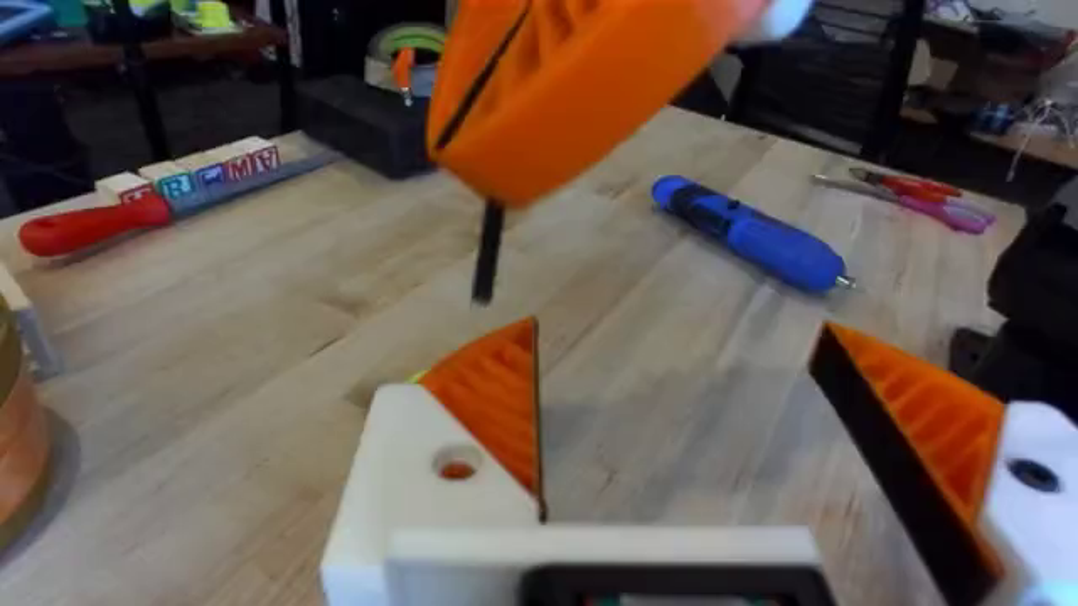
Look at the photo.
**Question:** open gripper how much for the blue screwdriver, in millimetres? Digits only.
**Answer:** 44

**Question:** distance camera the blue screwdriver
Answer in millimetres. Digits only.
**Answer:** 558

**Question:** From end to end, how long is the blue screwdriver, in millimetres? Digits only.
**Answer:** 215

